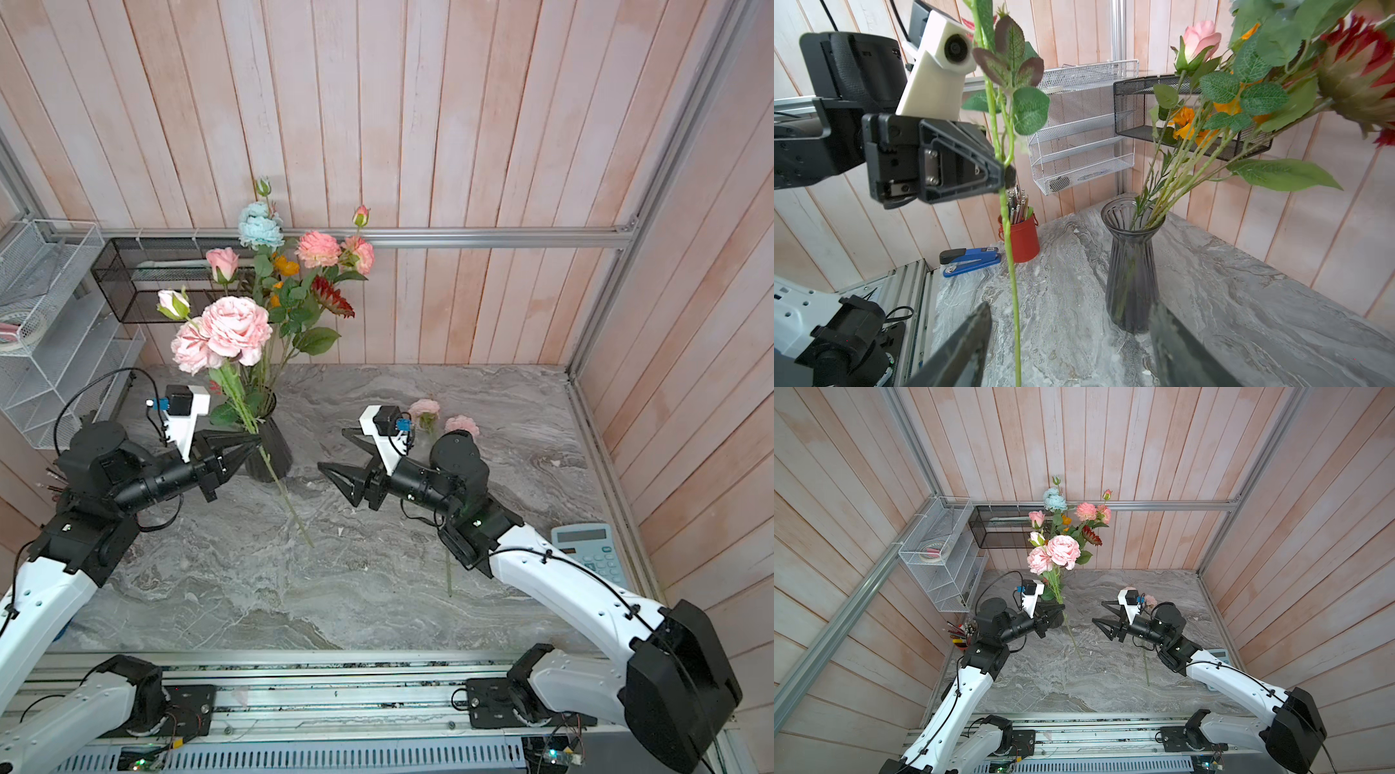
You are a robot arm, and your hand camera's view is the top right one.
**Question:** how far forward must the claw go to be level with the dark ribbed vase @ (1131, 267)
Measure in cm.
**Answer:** Approx. 19.9 centimeters.

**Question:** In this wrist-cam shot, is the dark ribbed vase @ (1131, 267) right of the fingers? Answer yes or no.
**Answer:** Yes

